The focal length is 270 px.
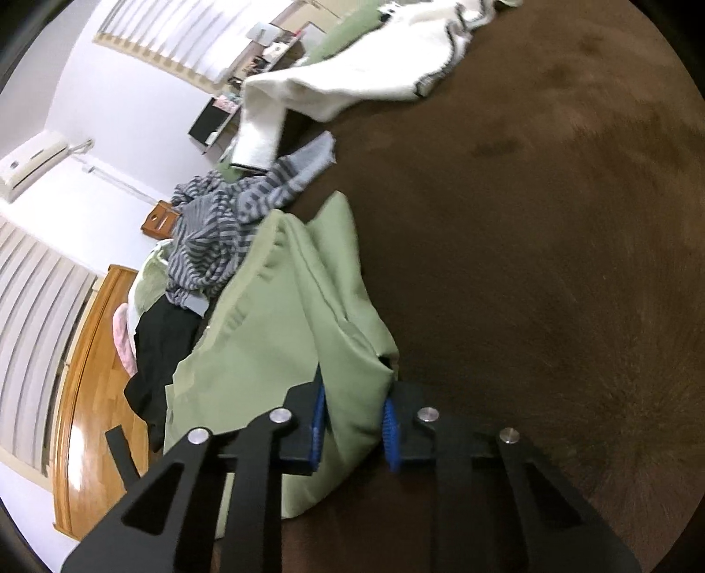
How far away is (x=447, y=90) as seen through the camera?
0.725 ft

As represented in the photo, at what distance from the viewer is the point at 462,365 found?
121mm

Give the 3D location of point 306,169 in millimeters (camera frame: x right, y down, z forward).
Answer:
(-68, -192, 383)

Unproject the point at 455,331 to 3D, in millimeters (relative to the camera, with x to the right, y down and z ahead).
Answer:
(54, 19, 132)

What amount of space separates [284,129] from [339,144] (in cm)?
26.6

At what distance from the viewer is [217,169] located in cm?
63.2

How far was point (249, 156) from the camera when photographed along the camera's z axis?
55.2 cm

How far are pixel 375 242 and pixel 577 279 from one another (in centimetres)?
15.0

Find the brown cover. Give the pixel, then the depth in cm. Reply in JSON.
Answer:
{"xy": [529, 221], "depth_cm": 11.9}

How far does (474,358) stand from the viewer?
0.12 m

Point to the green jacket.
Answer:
(309, 309)

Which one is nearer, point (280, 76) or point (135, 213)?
point (280, 76)

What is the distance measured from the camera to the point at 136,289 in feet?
2.24

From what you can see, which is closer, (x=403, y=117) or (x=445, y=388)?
(x=445, y=388)

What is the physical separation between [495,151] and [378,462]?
0.21 metres

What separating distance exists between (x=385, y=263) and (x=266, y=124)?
1.786 ft

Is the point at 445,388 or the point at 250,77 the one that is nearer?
the point at 445,388

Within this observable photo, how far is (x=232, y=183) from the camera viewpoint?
1.939 feet

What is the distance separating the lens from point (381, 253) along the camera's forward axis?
0.20 meters
